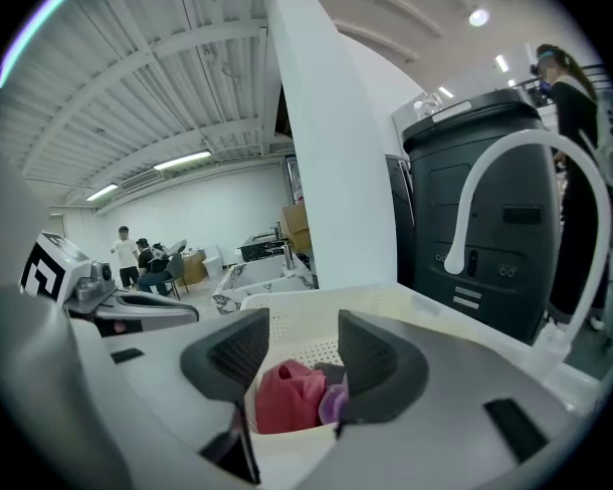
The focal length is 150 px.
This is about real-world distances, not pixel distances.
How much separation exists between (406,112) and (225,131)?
2.758 m

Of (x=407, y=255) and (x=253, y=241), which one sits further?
(x=253, y=241)

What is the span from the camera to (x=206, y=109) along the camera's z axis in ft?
5.027

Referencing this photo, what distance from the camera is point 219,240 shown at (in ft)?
11.680

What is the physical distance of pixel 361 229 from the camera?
17.82 inches

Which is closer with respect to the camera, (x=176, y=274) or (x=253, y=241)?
(x=253, y=241)

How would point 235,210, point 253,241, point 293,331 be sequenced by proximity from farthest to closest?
point 235,210, point 253,241, point 293,331

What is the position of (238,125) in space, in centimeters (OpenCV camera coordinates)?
(-118.3, -209.3, 207.2)

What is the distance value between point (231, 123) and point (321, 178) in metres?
2.829

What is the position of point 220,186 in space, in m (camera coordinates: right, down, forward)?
(-2.189, -1.487, 3.387)

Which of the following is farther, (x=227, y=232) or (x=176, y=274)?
(x=227, y=232)

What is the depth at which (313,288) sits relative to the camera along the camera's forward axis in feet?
2.280

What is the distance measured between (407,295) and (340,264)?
0.244 m

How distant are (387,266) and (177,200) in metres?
4.658

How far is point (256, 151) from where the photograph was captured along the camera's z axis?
3.244 m

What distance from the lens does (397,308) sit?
328 mm

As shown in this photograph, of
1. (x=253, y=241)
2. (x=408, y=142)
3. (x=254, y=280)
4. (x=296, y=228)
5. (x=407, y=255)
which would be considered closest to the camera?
(x=408, y=142)

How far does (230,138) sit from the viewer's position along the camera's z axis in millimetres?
2480

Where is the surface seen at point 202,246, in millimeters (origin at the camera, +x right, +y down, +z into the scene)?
(-2689, 59, 3466)

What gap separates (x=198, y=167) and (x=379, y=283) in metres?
4.650

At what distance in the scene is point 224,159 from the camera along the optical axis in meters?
3.253

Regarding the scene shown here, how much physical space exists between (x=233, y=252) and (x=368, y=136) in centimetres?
394.1

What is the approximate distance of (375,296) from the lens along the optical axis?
1.223 feet
